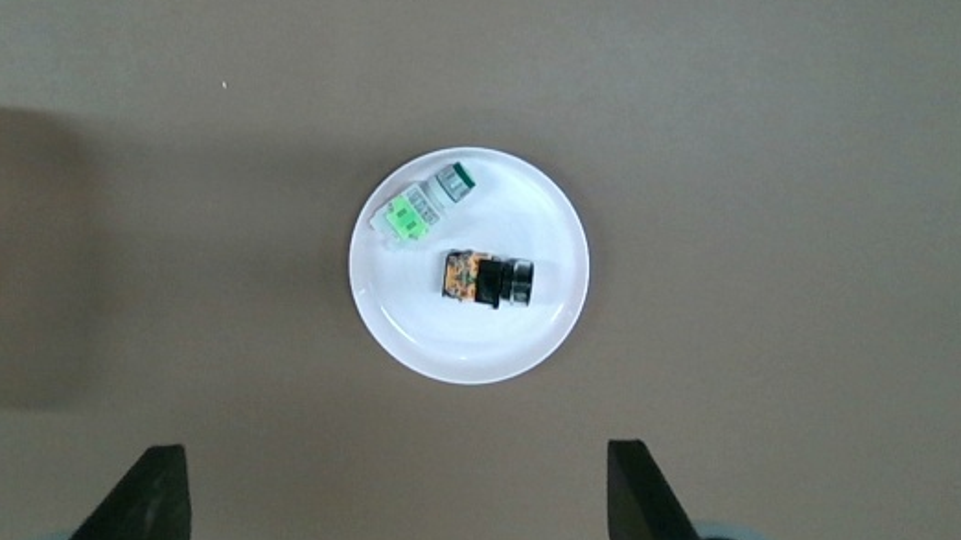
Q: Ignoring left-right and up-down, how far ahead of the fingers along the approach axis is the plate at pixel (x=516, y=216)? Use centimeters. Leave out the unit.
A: 39.2
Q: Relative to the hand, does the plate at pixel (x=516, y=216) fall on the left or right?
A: right
